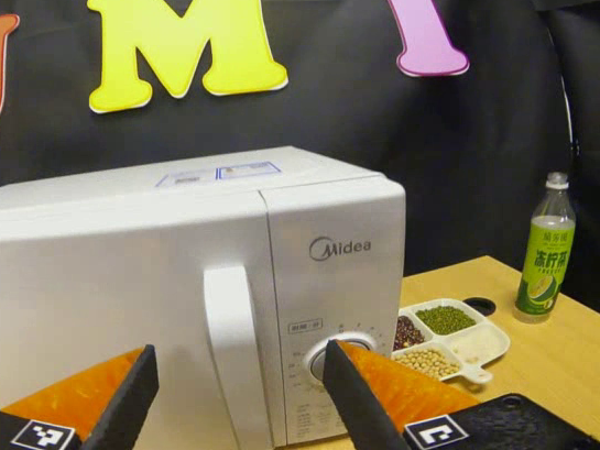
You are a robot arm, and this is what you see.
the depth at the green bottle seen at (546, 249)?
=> roughly 31.9 centimeters
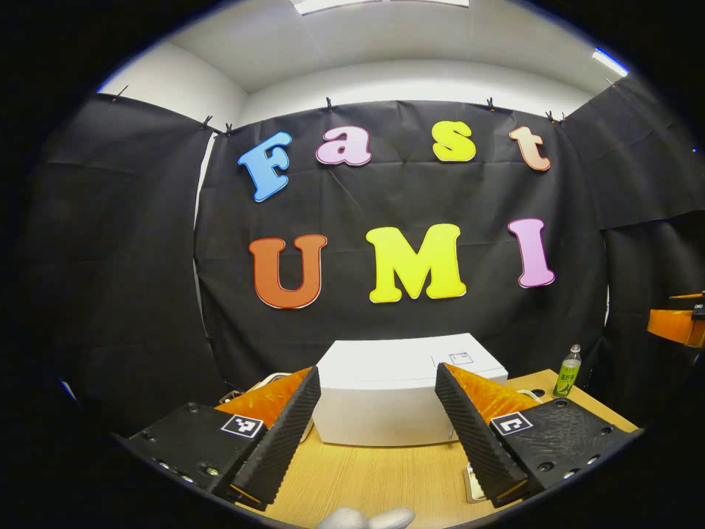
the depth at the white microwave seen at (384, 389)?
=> roughly 34.2 centimeters
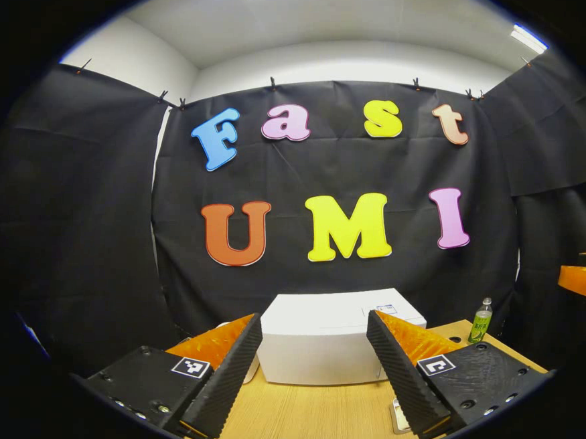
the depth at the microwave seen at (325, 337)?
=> roughly 36.7 centimeters
